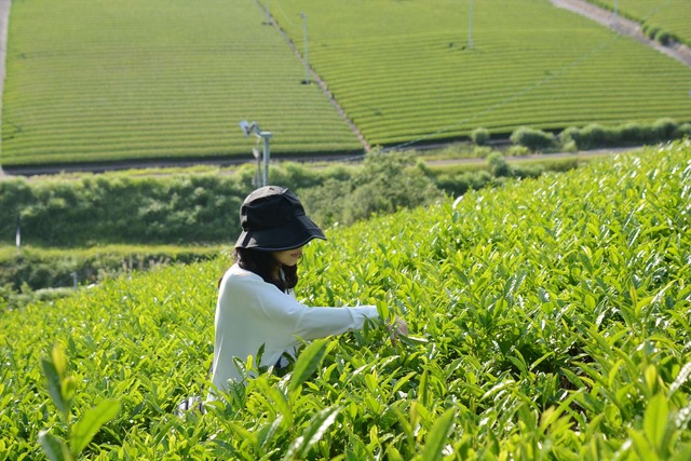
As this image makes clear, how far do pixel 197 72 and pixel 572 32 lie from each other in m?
26.7

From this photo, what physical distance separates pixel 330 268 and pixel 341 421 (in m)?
1.97

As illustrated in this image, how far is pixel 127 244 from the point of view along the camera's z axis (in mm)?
31641

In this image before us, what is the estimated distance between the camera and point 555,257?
3393 millimetres

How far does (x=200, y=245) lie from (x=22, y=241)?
7054 mm

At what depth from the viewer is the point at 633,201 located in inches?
162

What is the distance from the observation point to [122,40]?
54.7 meters

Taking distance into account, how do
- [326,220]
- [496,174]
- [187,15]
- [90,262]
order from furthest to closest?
[187,15]
[496,174]
[90,262]
[326,220]

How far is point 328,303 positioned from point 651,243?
1.39 m

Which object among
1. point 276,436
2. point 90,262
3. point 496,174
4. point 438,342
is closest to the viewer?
point 276,436

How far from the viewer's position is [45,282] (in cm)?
2862

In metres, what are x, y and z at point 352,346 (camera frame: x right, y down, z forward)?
(0.03, 0.43, 2.96)

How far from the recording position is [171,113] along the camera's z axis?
4512 cm

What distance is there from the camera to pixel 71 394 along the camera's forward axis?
1443mm

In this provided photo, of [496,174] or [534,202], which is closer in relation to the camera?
[534,202]

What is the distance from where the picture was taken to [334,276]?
395cm

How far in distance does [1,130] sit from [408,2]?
111ft

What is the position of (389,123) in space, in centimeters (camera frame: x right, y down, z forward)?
(239, -585, 4388)

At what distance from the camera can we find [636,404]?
1.92 meters

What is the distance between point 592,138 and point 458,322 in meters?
41.1

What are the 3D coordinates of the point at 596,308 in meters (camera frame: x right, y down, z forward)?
(0.85, 0.26, 2.71)

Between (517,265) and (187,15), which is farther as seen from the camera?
(187,15)

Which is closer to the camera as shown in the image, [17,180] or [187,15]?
[17,180]
